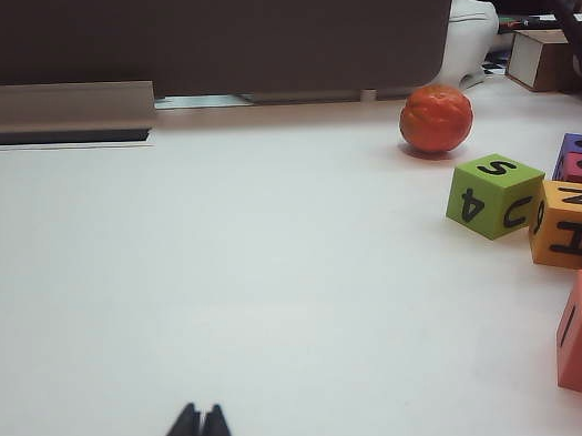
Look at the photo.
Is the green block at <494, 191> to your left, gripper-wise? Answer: no
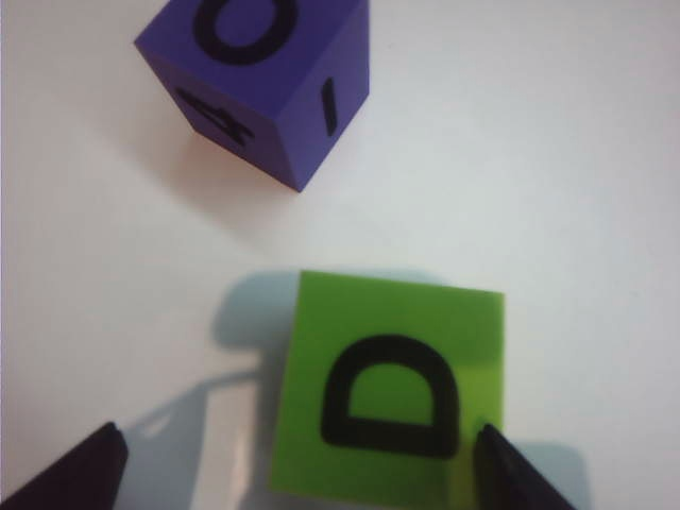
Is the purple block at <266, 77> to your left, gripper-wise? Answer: yes
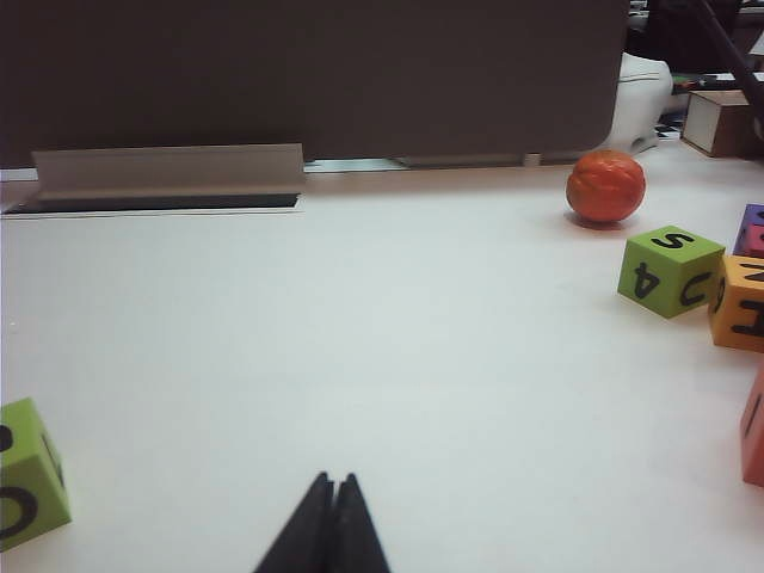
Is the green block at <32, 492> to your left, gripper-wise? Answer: yes
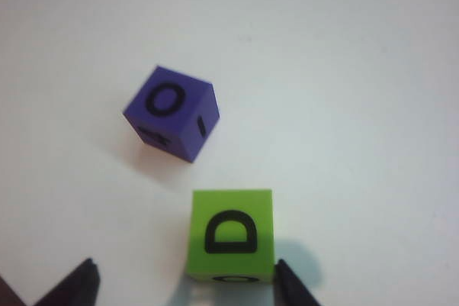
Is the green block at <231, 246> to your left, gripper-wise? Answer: no
